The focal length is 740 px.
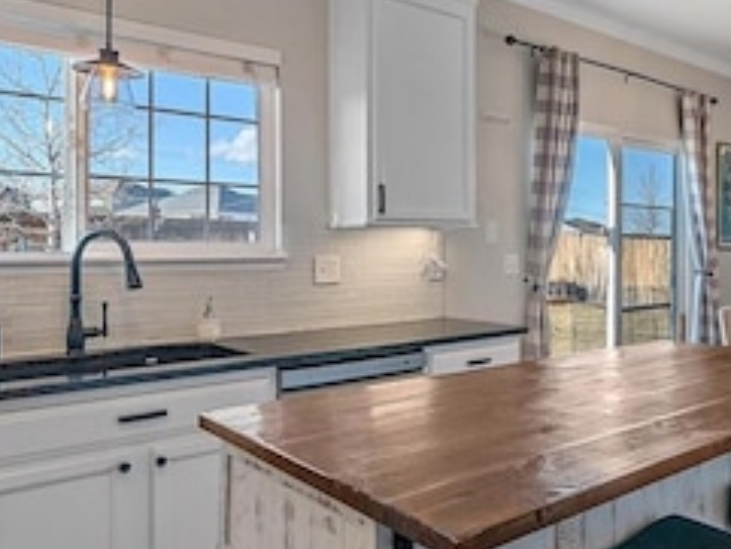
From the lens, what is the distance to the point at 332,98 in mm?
3263

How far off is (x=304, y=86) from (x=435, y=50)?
60cm

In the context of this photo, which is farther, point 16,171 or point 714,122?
point 714,122

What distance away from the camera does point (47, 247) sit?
9.22ft

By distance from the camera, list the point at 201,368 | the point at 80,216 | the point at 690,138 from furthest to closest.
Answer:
the point at 690,138, the point at 80,216, the point at 201,368

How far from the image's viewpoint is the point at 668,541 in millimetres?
1254

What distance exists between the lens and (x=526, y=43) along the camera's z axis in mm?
3907

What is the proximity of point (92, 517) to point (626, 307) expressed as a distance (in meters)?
3.38

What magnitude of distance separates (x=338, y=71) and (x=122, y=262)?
46.2 inches

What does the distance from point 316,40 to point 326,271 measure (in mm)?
990

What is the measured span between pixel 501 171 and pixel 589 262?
0.97m

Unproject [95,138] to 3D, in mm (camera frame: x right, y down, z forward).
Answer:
(-918, -500, 2889)

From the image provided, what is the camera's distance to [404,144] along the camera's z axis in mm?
3203

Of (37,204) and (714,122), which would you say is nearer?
(37,204)

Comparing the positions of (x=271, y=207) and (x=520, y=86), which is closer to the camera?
(x=271, y=207)

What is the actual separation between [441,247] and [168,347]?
1395 millimetres

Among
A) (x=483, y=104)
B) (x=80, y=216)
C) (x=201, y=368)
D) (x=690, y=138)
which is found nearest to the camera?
(x=201, y=368)

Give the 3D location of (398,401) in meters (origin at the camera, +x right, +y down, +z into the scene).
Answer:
(0.09, 0.27, 1.64)

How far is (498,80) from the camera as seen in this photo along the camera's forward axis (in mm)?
3854

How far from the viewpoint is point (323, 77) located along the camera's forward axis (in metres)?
3.26

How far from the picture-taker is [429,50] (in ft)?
10.7

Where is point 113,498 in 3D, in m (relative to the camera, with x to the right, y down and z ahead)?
(-0.68, 0.63, 2.32)

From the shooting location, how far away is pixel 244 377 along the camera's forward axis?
8.15 feet
